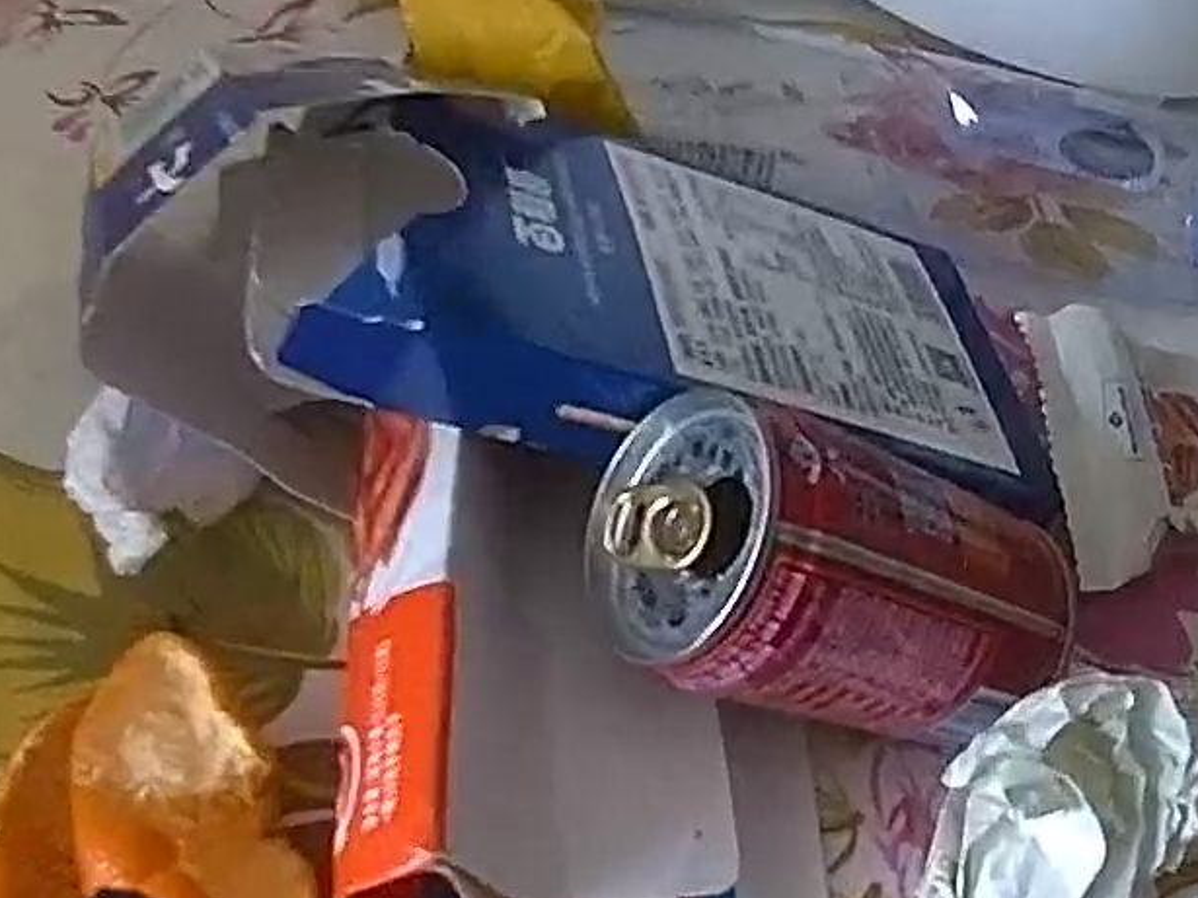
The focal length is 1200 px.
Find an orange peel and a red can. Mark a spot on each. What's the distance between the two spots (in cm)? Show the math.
Orange peel: pixel (131, 840), depth: about 18.7 cm
Red can: pixel (832, 587), depth: about 18.7 cm
Offset in the image plane: about 12.6 cm
Depth offset = 18.7 - 18.7 = 0.0 cm
Total distance = sqrt(offset in the image plane^2 + depth offset^2) = sqrt(12.6^2 + 0.0^2) = 12.6 cm
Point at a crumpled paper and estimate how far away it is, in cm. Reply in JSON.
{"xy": [1060, 830], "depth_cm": 19.9}
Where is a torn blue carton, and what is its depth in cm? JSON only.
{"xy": [661, 295], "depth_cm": 22.6}
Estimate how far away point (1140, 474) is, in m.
0.266
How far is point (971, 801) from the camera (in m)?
0.213
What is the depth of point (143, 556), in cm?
23.6
